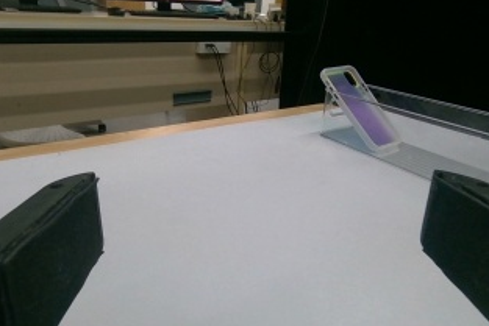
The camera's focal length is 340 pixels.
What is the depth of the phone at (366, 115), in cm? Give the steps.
True span ≈ 15.7 cm
Edges: (332, 67), (392, 151)
Span in the image = √((392 - 332)² + (151 - 67)²) = 103 px
Distance from the camera = focal length × true span / span in the image = 340 × 15.7 / 103 = 51.8 cm
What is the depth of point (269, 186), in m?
0.368
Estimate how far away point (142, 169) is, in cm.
39.0
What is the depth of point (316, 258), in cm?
26.3
